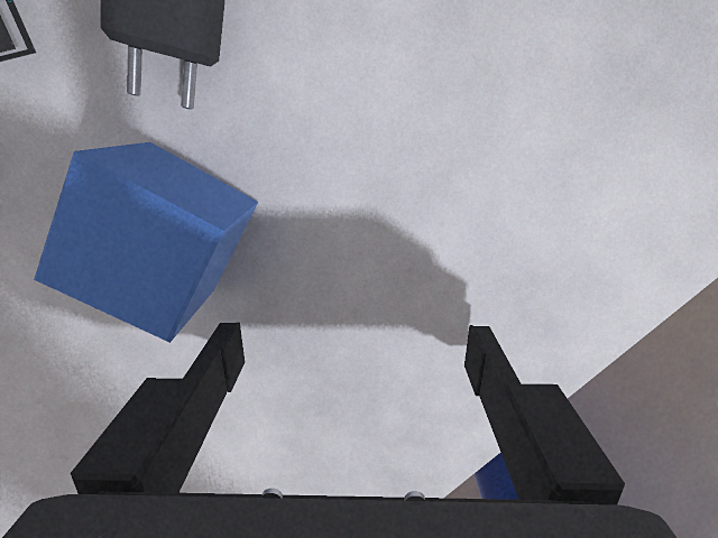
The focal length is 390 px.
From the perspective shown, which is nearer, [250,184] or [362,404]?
[250,184]

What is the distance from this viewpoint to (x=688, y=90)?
15.1 centimetres

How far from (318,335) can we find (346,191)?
0.235ft

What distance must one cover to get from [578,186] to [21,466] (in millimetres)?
324

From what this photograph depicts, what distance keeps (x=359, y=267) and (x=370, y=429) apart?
0.094 meters

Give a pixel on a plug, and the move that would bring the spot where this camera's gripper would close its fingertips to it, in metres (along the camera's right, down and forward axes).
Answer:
(167,35), offset (-0.058, -0.107, -0.056)

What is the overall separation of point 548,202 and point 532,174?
0.57 inches

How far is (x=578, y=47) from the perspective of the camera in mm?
146

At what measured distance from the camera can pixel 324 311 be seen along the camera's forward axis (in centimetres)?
18.6

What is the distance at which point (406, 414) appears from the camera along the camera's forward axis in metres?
0.208

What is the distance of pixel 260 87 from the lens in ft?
0.495

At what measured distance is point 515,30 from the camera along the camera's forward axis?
14.4 centimetres

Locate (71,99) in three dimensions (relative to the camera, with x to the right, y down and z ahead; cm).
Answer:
(-11.2, -6.6, 15.2)

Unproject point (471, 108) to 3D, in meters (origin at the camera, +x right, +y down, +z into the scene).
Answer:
(0.044, -0.063, 0.153)

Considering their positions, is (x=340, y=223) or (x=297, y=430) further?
(x=297, y=430)

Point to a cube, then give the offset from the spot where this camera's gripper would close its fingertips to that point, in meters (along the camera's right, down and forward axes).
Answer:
[141, 235], offset (-0.066, -0.045, -0.055)

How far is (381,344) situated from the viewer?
7.57 inches

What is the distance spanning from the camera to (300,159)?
0.161 metres
